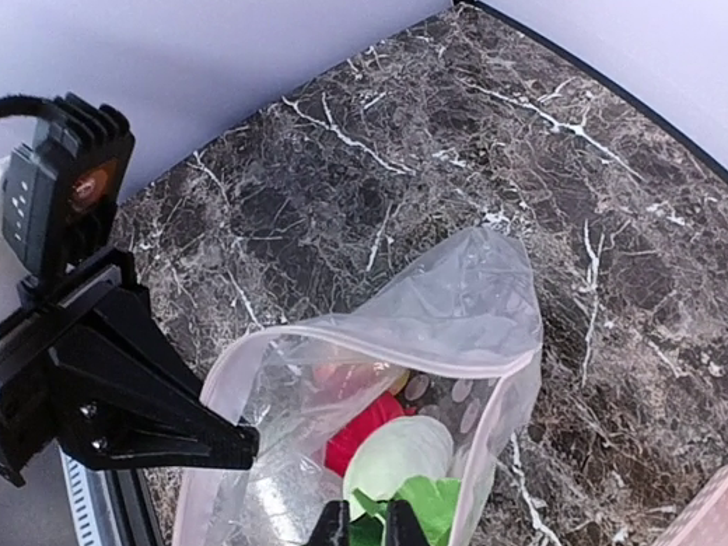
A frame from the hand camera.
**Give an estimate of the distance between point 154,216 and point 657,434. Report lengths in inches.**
around 26.5 inches

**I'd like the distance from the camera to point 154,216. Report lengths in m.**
around 0.655 meters

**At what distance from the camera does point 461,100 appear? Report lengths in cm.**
around 58.3 centimeters

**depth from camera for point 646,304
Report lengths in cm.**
around 38.6 centimeters

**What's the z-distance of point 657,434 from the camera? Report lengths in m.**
around 0.330 meters

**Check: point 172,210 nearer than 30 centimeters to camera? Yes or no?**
no

